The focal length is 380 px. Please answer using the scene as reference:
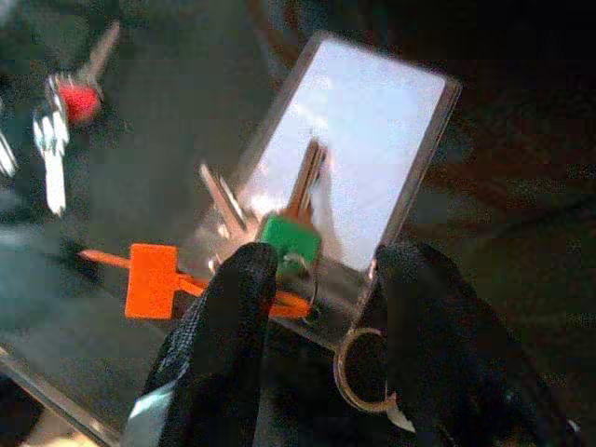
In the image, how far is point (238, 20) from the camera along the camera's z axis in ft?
0.501

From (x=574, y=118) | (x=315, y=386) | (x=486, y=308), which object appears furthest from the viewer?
(x=574, y=118)

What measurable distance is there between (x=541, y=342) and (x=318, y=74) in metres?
0.116

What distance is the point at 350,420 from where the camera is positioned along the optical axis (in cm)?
10.4

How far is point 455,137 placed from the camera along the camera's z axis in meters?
0.131

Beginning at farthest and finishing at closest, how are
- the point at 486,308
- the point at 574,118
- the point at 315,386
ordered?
the point at 574,118
the point at 315,386
the point at 486,308

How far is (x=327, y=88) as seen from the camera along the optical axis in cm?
13.8

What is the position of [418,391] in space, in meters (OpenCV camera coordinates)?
(0.023, 0.033, 0.072)

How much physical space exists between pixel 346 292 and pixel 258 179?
0.049m

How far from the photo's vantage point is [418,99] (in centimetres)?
13.4

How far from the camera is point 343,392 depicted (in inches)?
4.21

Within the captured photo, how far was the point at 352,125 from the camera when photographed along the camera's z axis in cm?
13.3

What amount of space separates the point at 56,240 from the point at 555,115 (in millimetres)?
180

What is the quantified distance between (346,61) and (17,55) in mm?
137

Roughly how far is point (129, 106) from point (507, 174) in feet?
0.457

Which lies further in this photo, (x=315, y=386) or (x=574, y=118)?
(x=574, y=118)

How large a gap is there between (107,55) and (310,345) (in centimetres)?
13.9

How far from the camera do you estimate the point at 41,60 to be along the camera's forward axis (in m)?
0.155

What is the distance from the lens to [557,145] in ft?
0.417

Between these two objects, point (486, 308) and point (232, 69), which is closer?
point (486, 308)

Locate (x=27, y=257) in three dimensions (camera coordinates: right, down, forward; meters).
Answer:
(-0.095, 0.013, 0.132)

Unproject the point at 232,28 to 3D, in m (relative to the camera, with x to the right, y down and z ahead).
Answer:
(-0.026, -0.078, 0.152)

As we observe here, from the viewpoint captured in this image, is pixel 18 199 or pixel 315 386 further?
pixel 18 199
